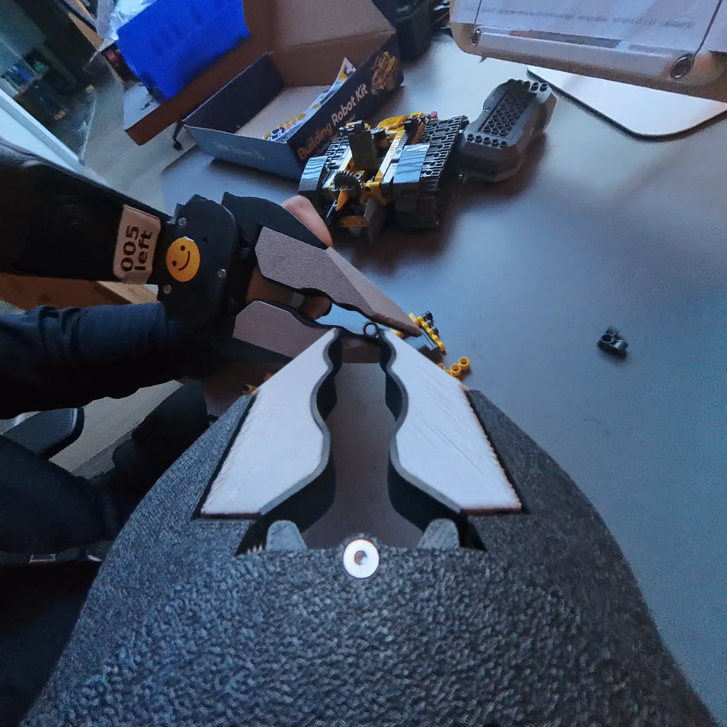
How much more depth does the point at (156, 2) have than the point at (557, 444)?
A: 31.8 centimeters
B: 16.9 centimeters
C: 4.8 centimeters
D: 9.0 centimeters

A

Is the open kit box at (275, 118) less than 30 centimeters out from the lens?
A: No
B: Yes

A

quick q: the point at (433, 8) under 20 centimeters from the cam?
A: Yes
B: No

B

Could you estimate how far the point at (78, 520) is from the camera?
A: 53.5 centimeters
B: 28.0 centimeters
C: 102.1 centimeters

B

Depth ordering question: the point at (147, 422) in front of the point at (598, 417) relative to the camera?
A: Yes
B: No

B

